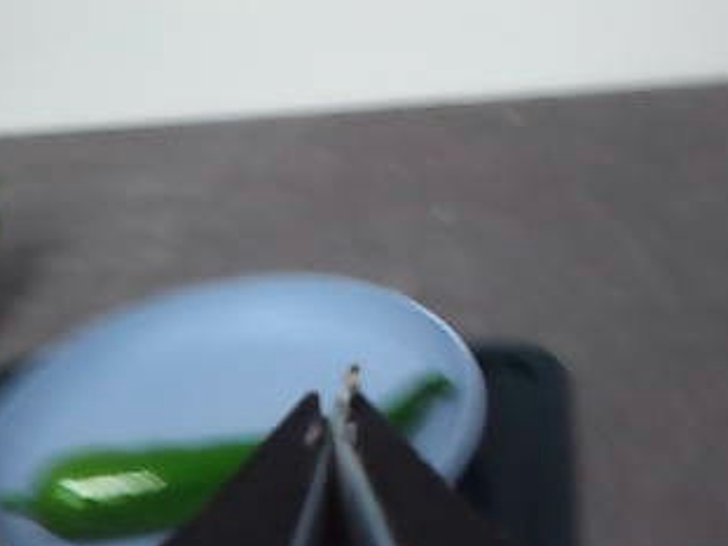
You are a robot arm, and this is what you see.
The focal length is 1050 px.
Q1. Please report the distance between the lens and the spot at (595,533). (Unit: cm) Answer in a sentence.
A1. The distance from the camera to the spot at (595,533) is 37.8 cm.

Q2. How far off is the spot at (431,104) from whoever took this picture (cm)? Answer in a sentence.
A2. In this image, the depth of the spot at (431,104) is roughly 78.3 cm.

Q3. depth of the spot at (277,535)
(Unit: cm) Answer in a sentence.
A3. From the lens, the spot at (277,535) is about 9.4 cm away.

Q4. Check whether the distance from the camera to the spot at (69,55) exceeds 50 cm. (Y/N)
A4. Y

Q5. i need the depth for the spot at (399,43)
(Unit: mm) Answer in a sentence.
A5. In camera coordinates, the spot at (399,43) has a depth of 763 mm.

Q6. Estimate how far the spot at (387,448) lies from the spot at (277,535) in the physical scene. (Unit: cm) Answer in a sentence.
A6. Measured in 3D, the distance from the spot at (277,535) to the spot at (387,448) is 2.2 cm.

